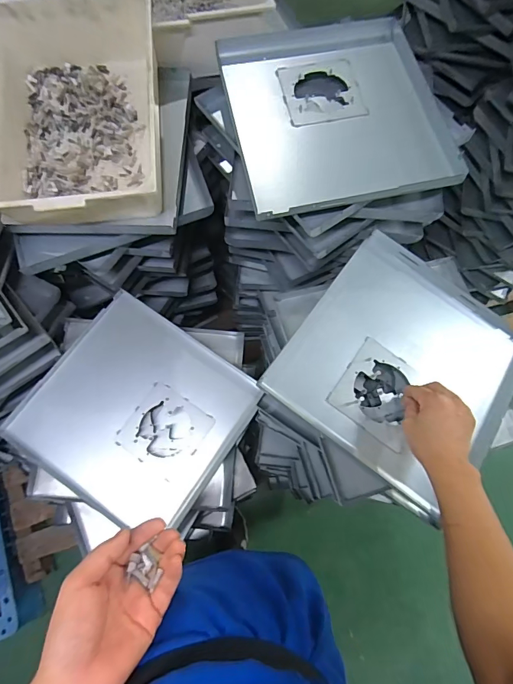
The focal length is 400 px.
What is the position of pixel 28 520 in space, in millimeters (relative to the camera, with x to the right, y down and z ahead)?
(-636, 499, 1106)

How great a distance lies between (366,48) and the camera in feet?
2.247

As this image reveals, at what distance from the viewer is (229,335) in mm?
766

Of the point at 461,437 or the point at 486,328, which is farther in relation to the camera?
the point at 486,328

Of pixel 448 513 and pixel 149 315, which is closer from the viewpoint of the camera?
pixel 448 513

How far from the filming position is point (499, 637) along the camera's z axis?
14.18 inches

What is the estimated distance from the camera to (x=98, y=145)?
0.680 meters

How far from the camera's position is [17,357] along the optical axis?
26.36 inches

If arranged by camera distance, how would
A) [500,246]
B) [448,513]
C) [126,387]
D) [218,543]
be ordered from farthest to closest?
1. [218,543]
2. [500,246]
3. [126,387]
4. [448,513]

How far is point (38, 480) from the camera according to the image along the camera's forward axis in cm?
67.7

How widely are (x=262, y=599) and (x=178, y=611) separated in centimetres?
9.2

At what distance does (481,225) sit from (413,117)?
20.69 inches

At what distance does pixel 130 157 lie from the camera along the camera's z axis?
677mm

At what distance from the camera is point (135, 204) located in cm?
63.2

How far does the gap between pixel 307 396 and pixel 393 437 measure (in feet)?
0.458

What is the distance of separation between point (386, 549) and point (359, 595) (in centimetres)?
16.1

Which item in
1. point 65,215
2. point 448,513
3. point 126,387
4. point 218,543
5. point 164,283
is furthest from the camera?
point 218,543

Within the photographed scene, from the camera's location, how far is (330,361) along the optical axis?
1.969 feet

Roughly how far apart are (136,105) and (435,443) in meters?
0.714

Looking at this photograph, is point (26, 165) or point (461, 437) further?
point (26, 165)

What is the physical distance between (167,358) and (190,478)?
0.711 ft

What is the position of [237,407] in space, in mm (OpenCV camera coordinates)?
(-33, 117, 703)

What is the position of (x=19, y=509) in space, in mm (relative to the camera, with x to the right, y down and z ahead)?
(-659, 466, 1103)
